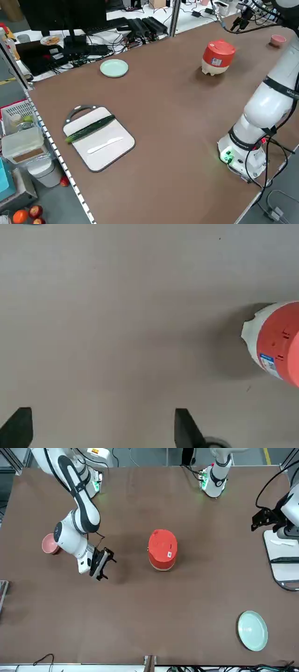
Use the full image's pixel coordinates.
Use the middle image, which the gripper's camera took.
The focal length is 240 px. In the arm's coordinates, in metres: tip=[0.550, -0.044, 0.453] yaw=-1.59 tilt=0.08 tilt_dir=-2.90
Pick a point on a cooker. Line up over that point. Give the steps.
Cooker: at (286, 344)
Where the gripper would land: (113, 316)
Error right in the image ≈ 0.327 m
Error up in the image ≈ -0.033 m
Image right, in the arm's axes = (cos(yaw), sin(yaw)) = (cos(-1.59), sin(-1.59)) = (-0.019, -1.000)
Image up, in the arm's axes = (-sin(yaw), cos(yaw)) = (1.000, -0.019)
Move = error right * image right + error up * image up = 0.327 * (-0.019, -1.000) + (-0.033) * (1.000, -0.019) = (-0.039, -0.326) m
Goal = tip + move = (0.550, -0.044) + (-0.039, -0.326) = (0.511, -0.370) m
Distance to move = sqrt((-0.039)^2 + (-0.326)^2) = 0.328 m
Already lined up (within 0.02 m)? 0.328 >= 0.02, so no
